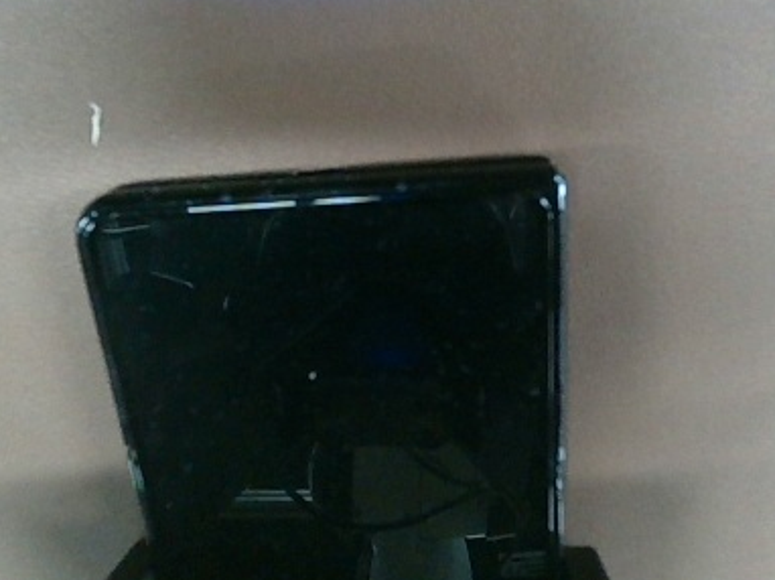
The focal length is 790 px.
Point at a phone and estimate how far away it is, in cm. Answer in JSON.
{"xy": [331, 341], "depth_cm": 11.8}
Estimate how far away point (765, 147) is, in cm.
12.1
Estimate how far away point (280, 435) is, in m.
0.123
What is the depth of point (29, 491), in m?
0.137
